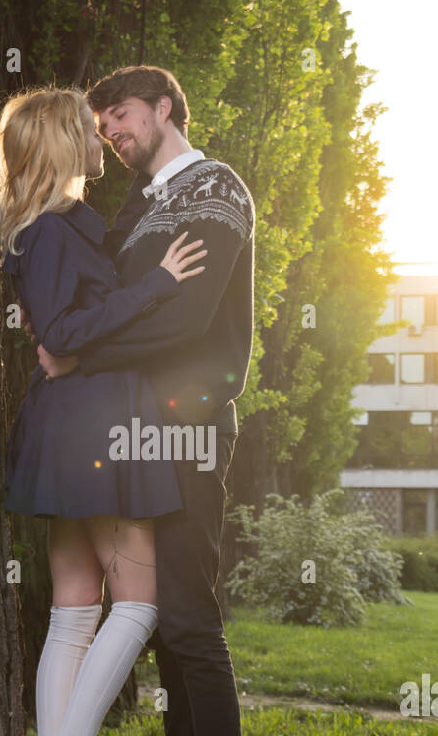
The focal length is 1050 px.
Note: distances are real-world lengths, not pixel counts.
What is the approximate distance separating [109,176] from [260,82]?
4435 mm

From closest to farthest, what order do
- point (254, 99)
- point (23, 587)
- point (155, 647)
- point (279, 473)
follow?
point (155, 647)
point (23, 587)
point (254, 99)
point (279, 473)

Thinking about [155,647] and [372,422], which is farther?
[372,422]

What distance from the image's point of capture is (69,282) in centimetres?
328

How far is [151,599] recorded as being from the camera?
10.9 ft

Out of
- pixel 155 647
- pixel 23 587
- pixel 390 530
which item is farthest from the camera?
pixel 390 530

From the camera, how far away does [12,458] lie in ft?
11.5

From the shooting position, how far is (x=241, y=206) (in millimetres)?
3454

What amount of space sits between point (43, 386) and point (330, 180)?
1435 centimetres

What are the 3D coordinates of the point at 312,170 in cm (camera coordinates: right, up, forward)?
(97, 205, 1138)

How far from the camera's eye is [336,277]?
17.3m

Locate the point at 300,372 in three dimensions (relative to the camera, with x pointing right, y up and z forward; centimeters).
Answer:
(123, -8, 1603)

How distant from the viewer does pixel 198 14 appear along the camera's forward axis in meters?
6.49

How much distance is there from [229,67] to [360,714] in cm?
421

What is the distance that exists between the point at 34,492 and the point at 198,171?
1154 millimetres

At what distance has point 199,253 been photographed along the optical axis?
325 cm

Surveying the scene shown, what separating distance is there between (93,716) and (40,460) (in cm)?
84

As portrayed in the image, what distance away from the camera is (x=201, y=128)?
7.38 m

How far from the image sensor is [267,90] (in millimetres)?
9857

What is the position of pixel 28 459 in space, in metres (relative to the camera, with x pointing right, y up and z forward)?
(-0.63, -0.30, 3.40)

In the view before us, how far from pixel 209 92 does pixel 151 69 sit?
10.9 feet

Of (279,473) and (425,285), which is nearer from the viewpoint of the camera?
(279,473)

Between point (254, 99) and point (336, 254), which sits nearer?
point (254, 99)
